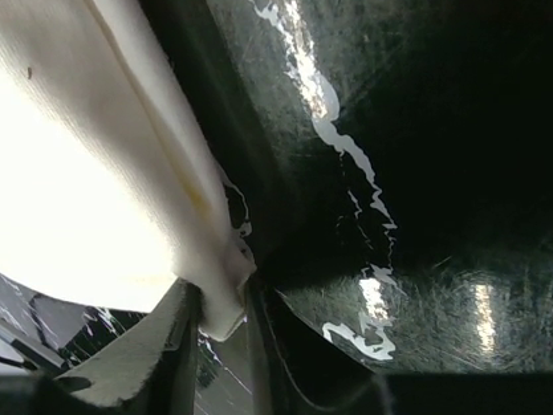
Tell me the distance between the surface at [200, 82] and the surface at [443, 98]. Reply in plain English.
The straight-line distance between the surface at [200, 82] and the surface at [443, 98] is 4.9 cm.
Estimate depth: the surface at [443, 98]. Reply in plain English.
Seen from the camera, the surface at [443, 98] lies at a depth of 7.8 cm.
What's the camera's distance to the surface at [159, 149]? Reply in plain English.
From where the picture was taken, the surface at [159, 149] is about 11.2 cm away.
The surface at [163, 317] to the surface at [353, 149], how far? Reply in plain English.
The surface at [353, 149] lies at a distance from the surface at [163, 317] of about 5.1 cm.
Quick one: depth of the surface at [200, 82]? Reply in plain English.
The surface at [200, 82] is at a depth of 10.5 cm.
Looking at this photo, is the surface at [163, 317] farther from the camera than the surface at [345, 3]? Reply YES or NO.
YES.
